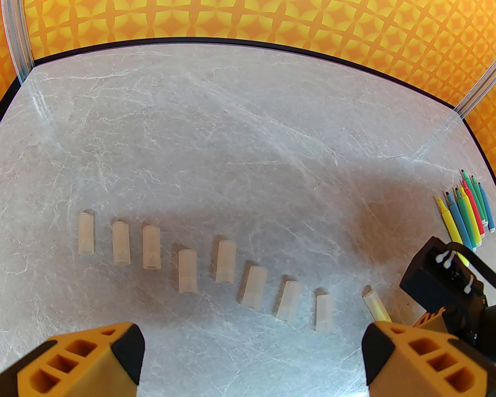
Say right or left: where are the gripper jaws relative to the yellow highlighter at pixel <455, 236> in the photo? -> left
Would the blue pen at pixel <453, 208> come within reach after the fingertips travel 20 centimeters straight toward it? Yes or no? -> no
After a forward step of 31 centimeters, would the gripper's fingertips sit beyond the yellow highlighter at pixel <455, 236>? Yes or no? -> yes
